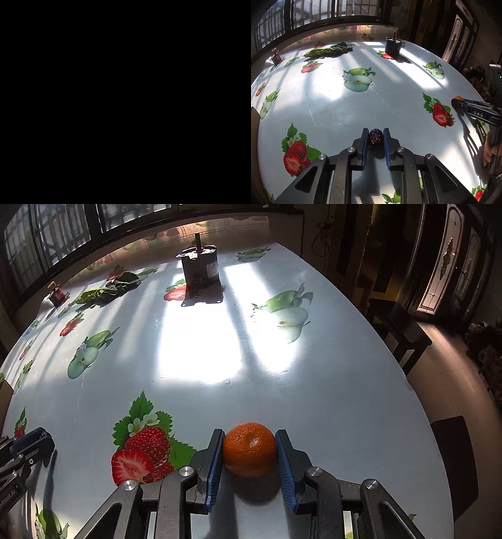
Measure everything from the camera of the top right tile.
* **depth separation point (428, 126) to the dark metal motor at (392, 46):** 14.3 cm
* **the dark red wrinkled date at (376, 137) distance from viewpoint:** 10.6 cm
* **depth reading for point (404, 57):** 31.3 cm
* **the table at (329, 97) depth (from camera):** 15.8 cm
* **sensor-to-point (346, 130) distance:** 12.6 cm
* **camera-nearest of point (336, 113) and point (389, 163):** Point (389, 163)
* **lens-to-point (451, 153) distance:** 11.0 cm
